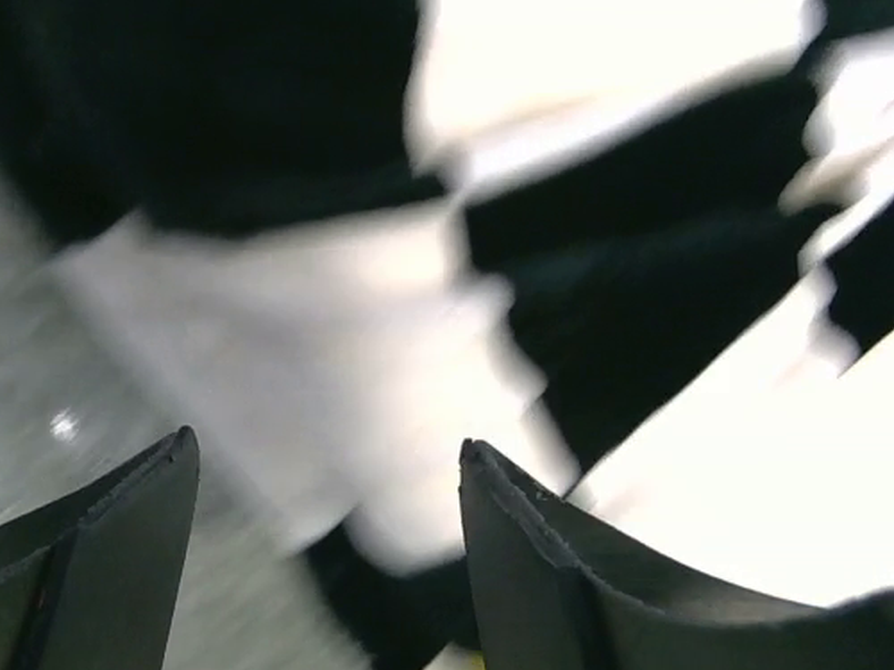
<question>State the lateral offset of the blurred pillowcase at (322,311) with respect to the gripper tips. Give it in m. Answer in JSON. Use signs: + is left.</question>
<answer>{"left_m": 0.008}</answer>
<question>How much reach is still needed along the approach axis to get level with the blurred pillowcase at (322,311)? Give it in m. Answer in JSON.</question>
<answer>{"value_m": 0.106}</answer>
